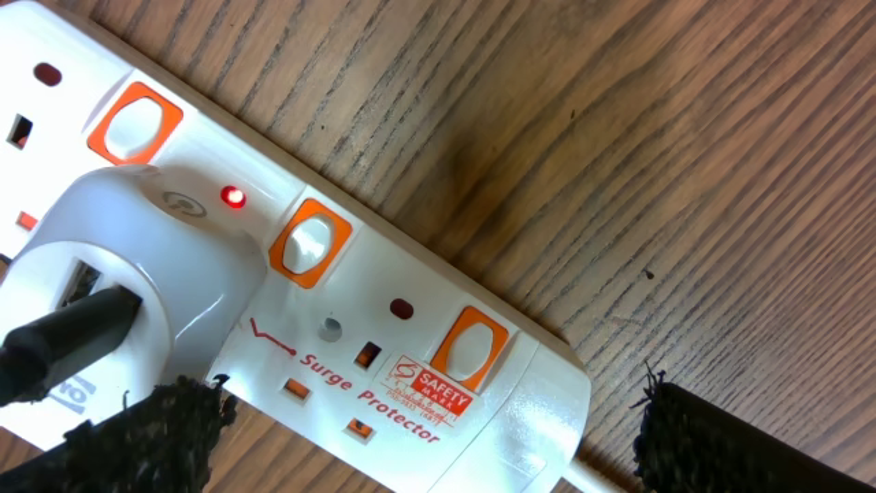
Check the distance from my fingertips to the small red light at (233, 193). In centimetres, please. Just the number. 7.6
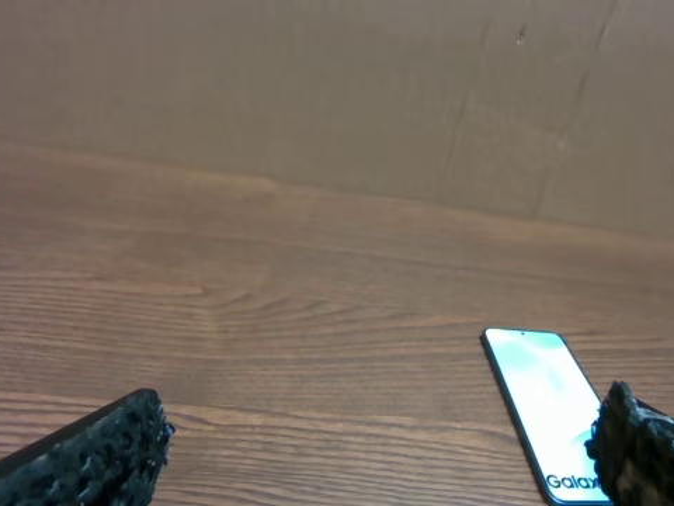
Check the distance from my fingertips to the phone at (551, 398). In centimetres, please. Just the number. 28.2
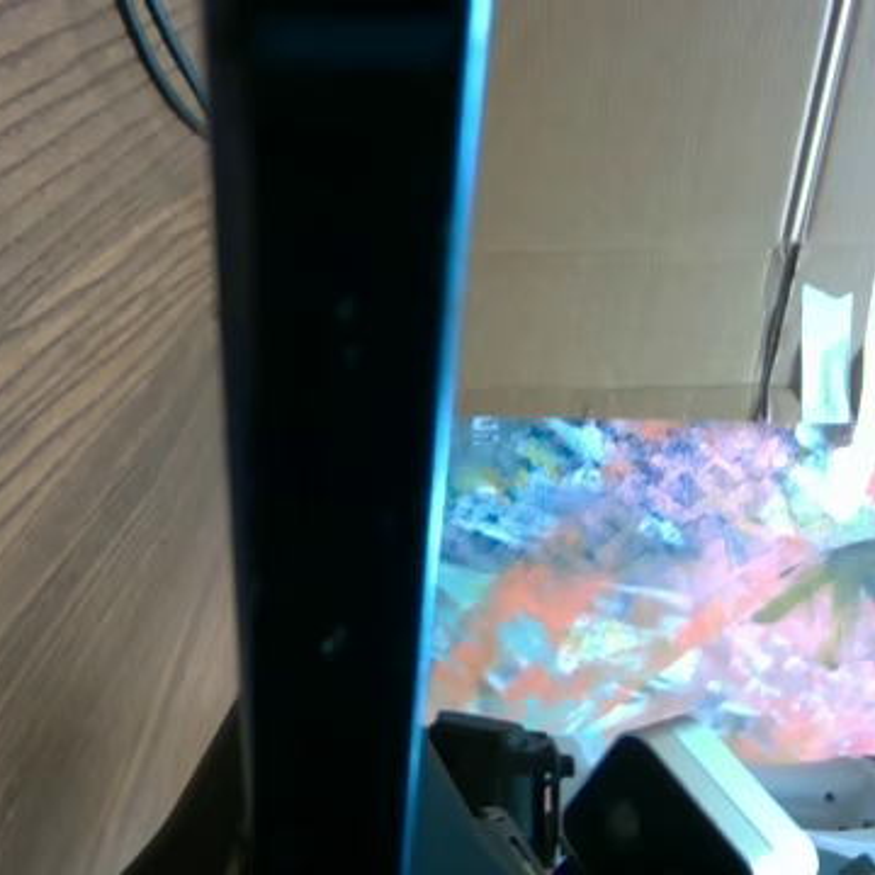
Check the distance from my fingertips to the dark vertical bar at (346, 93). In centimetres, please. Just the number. 7.5
